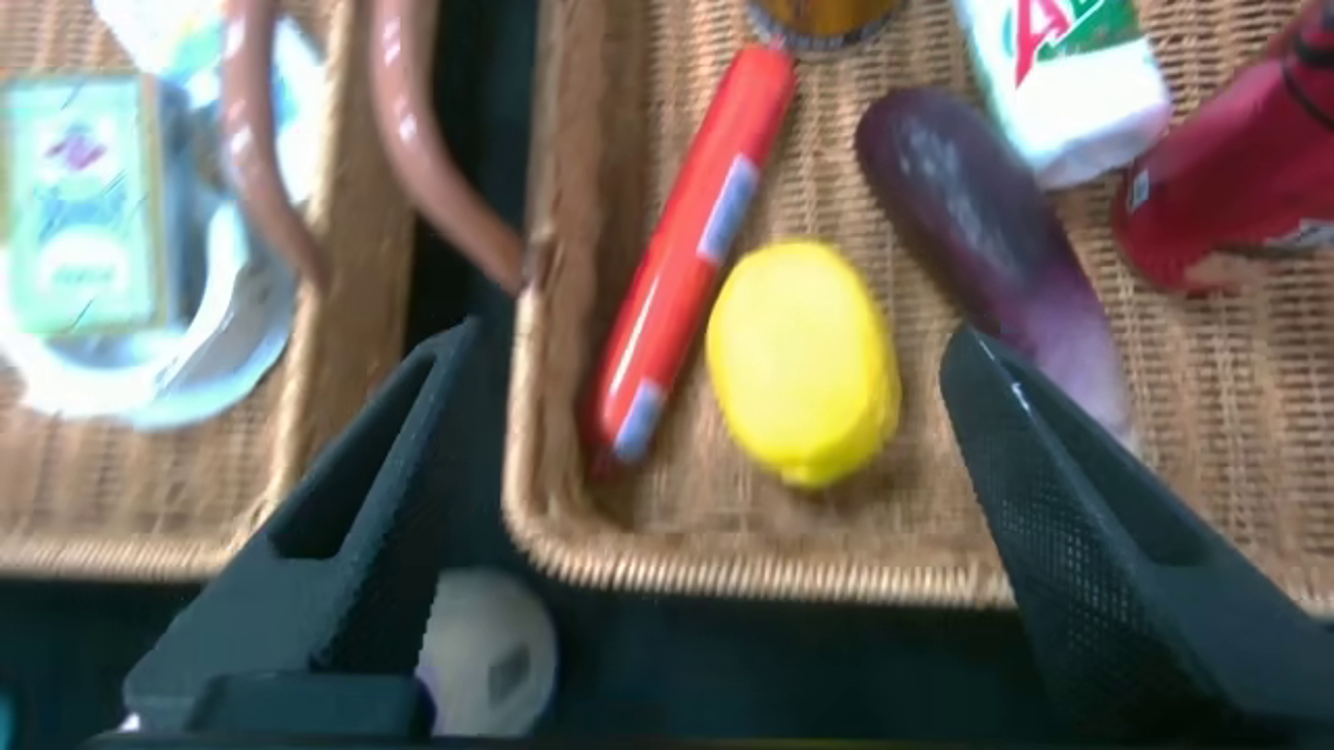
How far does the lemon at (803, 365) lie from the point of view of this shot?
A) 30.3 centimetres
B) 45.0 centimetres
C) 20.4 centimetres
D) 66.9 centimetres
C
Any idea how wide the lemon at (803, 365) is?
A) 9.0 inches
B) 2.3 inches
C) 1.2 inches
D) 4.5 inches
B
